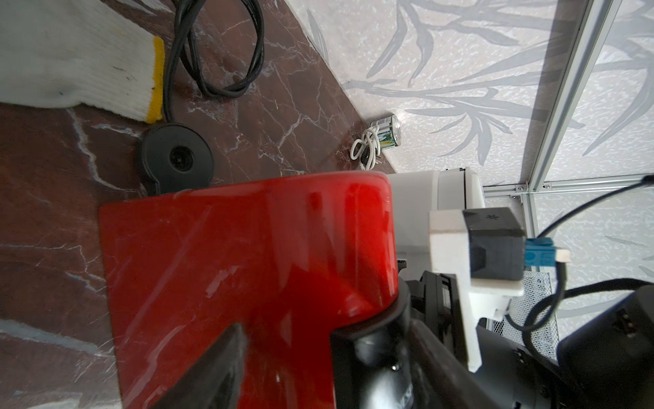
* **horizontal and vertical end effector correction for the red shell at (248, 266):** Left 32 millimeters and up 23 millimeters
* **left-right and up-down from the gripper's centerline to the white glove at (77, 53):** Left 170 millimeters and up 103 millimeters
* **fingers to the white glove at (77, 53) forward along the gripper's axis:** 122 millimeters
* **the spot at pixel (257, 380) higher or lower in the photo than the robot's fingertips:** Lower
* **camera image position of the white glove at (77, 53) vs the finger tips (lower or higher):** Higher
